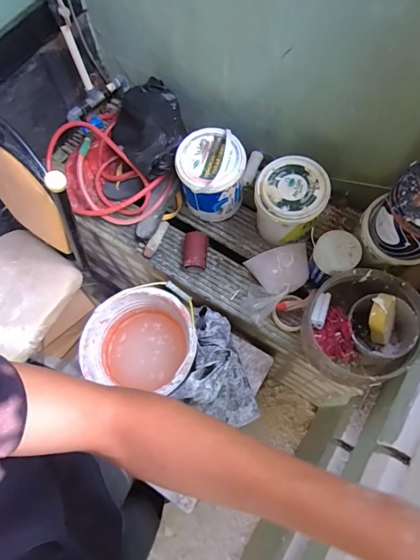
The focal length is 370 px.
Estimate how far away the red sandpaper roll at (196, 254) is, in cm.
103.7
